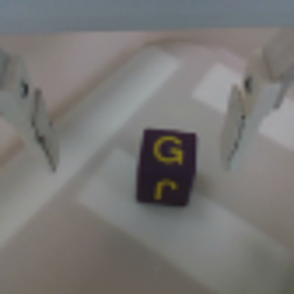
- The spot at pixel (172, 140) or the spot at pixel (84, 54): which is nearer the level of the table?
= spot at pixel (84, 54)
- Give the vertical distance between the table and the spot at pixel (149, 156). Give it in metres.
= 0.036
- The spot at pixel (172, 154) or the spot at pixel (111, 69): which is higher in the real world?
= spot at pixel (172, 154)
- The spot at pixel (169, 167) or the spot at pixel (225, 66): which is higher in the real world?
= spot at pixel (169, 167)
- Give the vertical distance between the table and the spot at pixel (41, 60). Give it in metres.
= 0.022
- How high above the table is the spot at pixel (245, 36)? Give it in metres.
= 0.019
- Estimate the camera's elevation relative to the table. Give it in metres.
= 0.221
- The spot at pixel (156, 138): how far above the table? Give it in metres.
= 0.036
